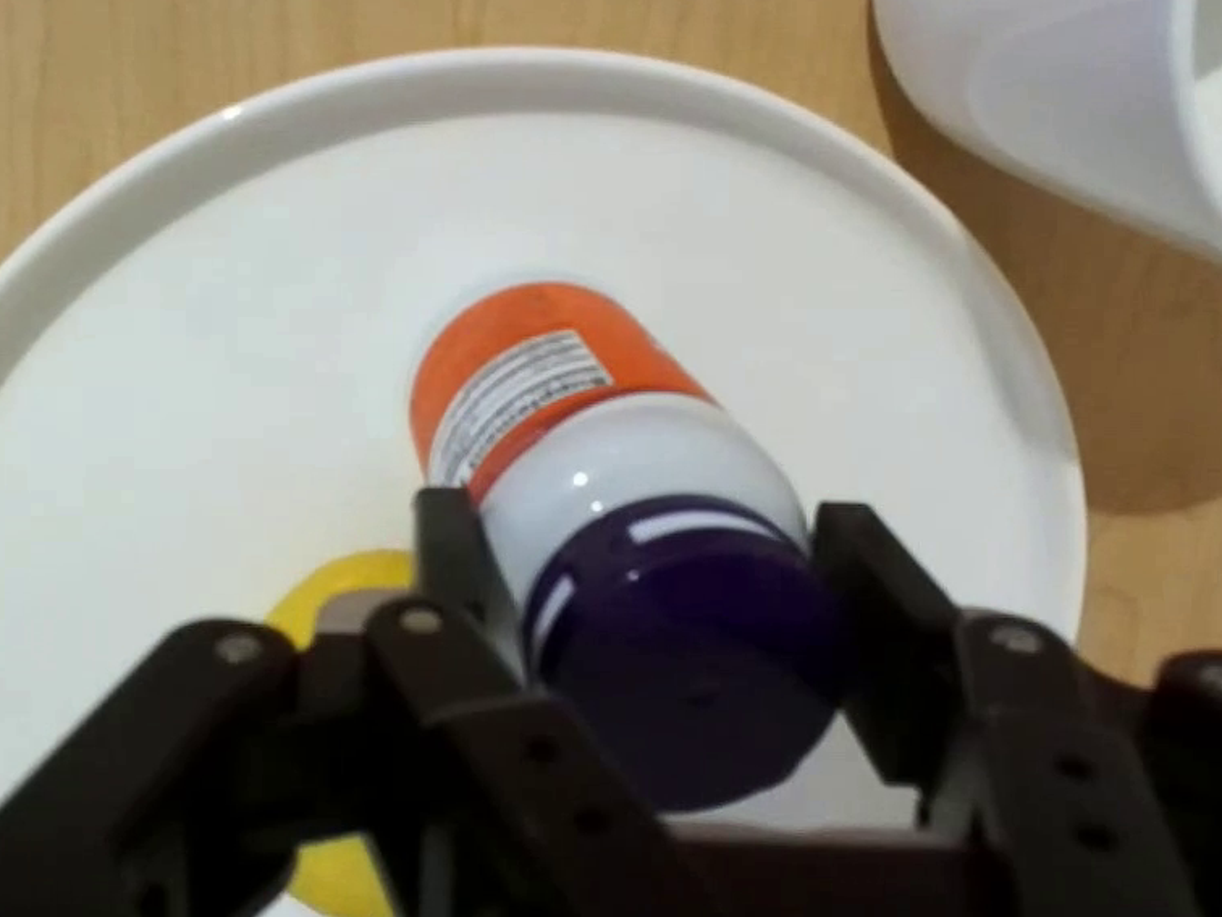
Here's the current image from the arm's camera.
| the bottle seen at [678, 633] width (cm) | 4.0 |
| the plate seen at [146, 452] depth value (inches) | 9.3 |
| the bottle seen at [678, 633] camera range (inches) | 5.5 |
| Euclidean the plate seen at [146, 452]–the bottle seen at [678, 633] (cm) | 13.1 |
